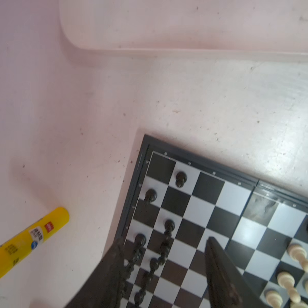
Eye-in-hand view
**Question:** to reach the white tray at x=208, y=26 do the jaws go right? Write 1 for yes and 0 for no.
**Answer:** 1

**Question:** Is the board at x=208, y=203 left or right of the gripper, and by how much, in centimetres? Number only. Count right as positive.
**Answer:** +5.1

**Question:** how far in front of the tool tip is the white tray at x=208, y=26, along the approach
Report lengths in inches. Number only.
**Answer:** 5.8

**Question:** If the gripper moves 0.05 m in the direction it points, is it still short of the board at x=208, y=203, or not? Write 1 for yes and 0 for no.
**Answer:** 1

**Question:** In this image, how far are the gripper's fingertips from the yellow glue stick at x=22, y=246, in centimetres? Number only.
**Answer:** 17.8

